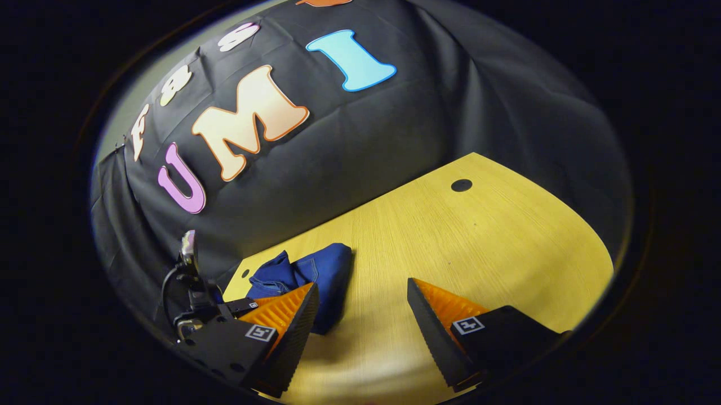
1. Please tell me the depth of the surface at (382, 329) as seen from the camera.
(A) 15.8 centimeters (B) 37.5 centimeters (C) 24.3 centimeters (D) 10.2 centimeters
(C) 24.3 centimeters
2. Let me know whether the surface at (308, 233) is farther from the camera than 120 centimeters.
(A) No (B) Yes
(A) No
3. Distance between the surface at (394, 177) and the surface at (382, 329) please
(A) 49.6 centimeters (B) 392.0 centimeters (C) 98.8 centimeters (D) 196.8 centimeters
(A) 49.6 centimeters
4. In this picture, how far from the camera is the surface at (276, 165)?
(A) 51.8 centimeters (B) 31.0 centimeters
(A) 51.8 centimeters
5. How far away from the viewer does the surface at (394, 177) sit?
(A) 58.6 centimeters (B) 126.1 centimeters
(A) 58.6 centimeters
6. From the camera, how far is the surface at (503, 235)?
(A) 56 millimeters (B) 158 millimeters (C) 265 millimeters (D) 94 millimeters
(C) 265 millimeters
